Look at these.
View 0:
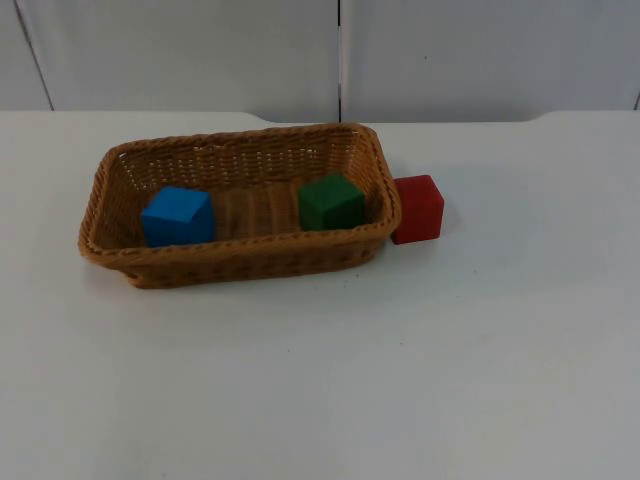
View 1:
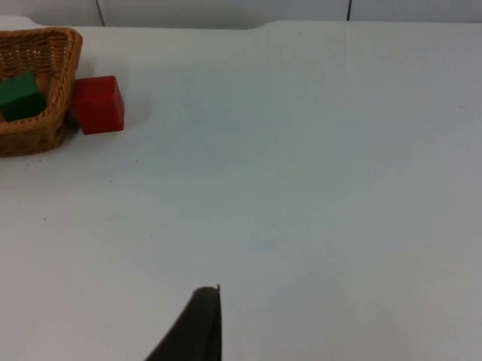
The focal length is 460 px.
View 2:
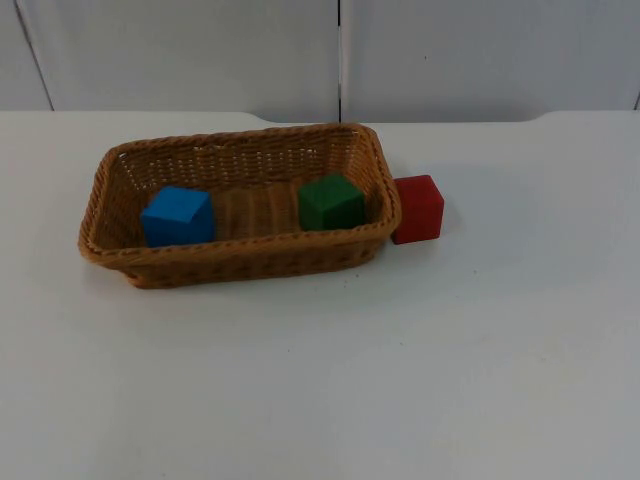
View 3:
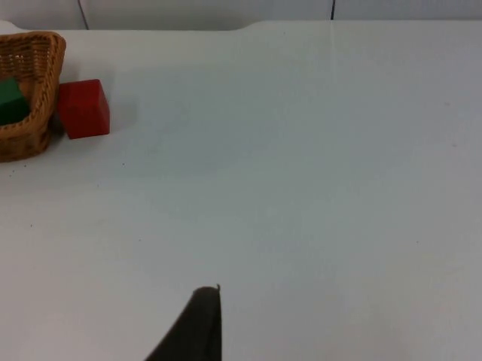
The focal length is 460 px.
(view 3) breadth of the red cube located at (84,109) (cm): 6
